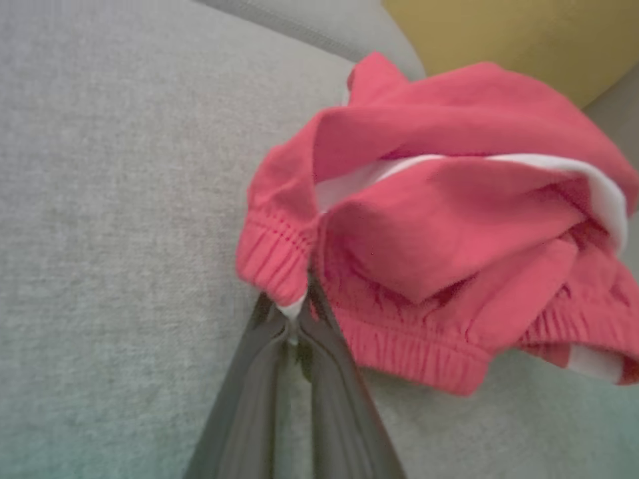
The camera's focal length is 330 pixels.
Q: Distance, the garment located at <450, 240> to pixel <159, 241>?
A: Roughly 0.089 m.
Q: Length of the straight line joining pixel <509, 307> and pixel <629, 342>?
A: Somewhere around 0.053 m.
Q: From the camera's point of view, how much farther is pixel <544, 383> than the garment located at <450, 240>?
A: Close to 0.075 m.
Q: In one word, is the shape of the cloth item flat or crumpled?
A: Crumpled
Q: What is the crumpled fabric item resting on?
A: It is resting on a grey fabric-covered surface.
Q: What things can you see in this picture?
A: I can see a crumpled pinkish-red and white garment, a grey fabric surface, something yellow in the background, and the dark gripper fingers.
